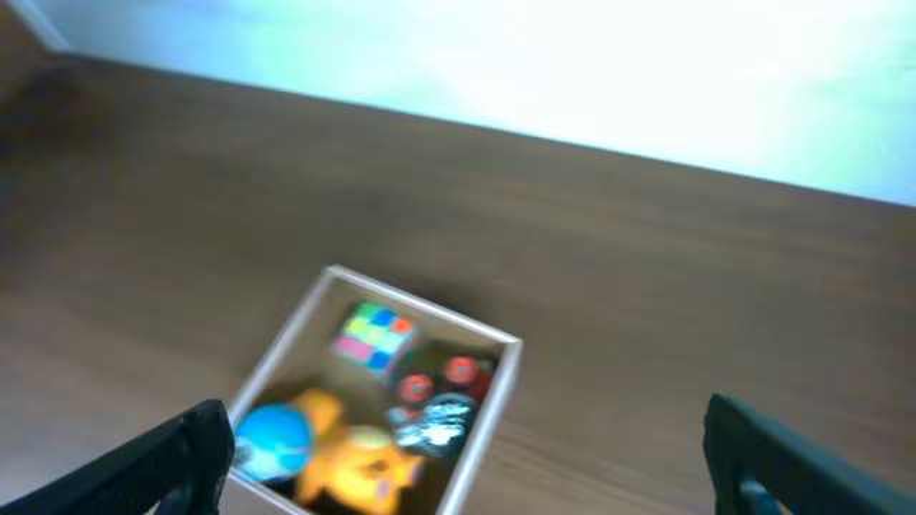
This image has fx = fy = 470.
- the box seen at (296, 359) lateral position vs fingertips: 14 centimeters left
- the blue toy seen at (275, 428) side-to-side offset from the fingertips: 14 centimeters left
- forward gap from fingertips along the gripper's pointing direction to the box: 27 centimeters
